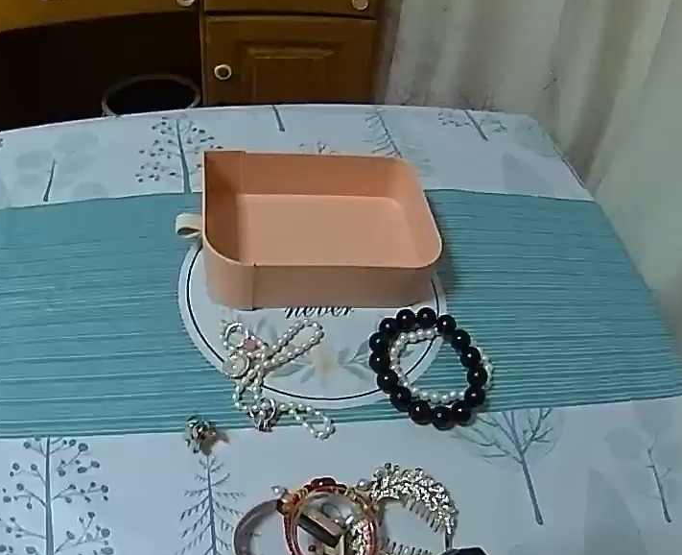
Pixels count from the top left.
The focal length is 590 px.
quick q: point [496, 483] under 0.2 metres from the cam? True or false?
false

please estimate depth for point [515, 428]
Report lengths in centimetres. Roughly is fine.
It's roughly 40 centimetres from the lens.

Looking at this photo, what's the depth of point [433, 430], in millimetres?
Its depth is about 387 millimetres.

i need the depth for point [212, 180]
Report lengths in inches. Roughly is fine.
It's about 19 inches away.

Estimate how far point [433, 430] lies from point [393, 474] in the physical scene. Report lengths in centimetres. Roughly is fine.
Roughly 4 centimetres.

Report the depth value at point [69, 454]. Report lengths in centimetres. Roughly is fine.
Close to 33 centimetres.

